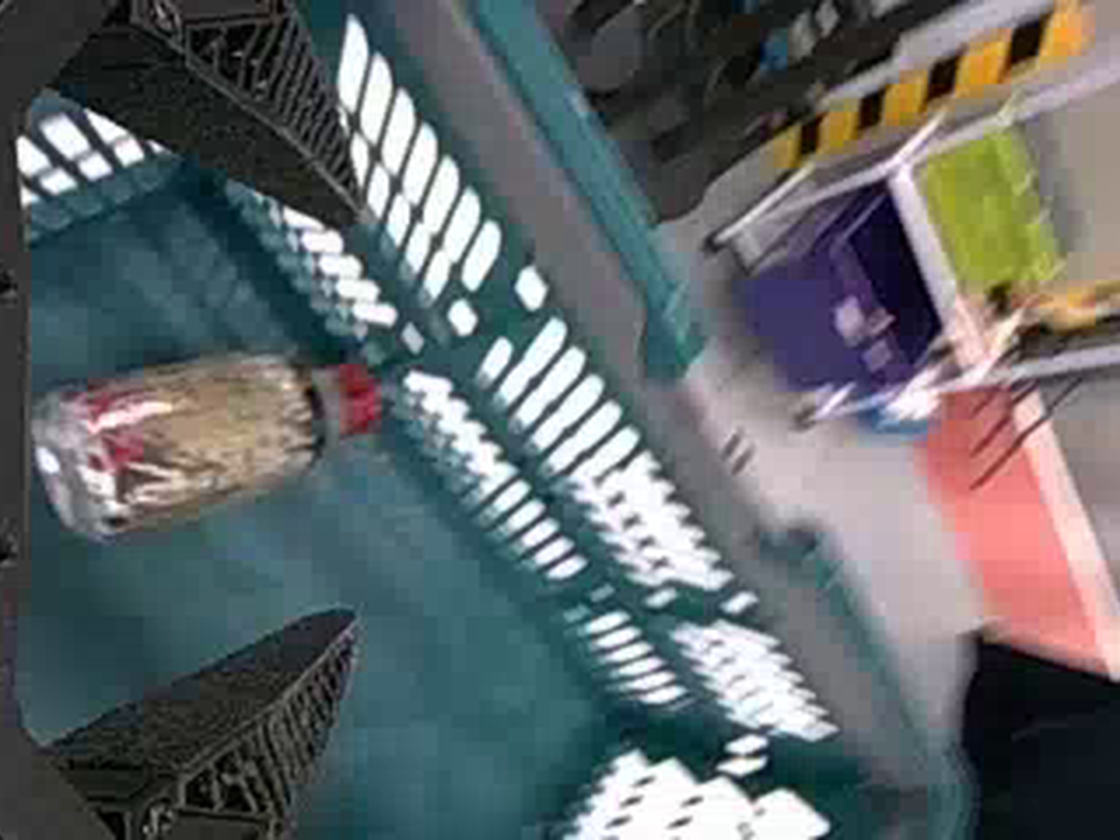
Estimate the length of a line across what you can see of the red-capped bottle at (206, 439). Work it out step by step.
True span ~ 6.2 cm
Edge pixels: (188, 360), (221, 500)
Apparent span = sqrt((221 - 188)**2 + (500 - 360)**2) = 144 px
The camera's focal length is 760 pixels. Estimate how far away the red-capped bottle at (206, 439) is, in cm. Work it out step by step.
Distance = focal length * true span / apparent span = 760 * 6.2 / 144 = 32.7 cm
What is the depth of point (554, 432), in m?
0.345
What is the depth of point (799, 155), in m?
2.111
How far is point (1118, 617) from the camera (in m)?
3.195
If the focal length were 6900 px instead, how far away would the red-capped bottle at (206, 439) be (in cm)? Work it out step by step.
Distance = focal length * true span / apparent span = 6900 * 6.2 / 144 = 297.1 cm
